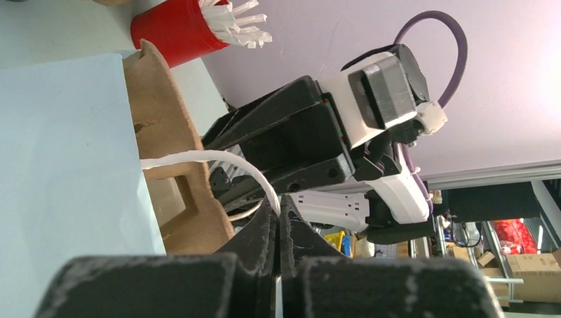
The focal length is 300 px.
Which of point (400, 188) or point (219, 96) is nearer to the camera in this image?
point (400, 188)

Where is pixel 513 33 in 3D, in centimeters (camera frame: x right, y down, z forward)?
(43.5, -23.4, 55.7)

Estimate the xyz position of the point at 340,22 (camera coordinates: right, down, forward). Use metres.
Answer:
(0.127, -0.289, 0.635)

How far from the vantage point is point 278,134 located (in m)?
0.250

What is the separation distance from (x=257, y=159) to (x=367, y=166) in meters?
0.132

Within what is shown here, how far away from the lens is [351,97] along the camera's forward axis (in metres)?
0.226

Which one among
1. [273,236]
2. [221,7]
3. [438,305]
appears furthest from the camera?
[221,7]

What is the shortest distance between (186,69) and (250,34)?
221 mm

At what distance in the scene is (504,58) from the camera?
0.586 meters

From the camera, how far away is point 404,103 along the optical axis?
0.187 metres

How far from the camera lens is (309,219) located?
546 mm

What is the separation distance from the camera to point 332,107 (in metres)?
0.233

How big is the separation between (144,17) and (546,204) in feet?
15.538

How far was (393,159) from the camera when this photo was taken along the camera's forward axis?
36.1 cm

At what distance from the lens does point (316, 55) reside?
69.3 cm

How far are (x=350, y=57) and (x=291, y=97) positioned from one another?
0.512m

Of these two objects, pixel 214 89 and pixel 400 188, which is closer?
pixel 400 188

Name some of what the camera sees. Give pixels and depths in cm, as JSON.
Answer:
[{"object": "red cup", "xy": [176, 27], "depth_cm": 49.7}]
